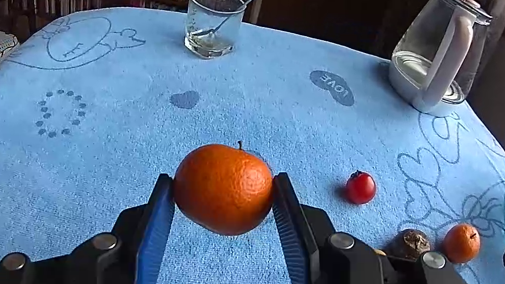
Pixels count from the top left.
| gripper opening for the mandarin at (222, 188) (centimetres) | 3.7 |
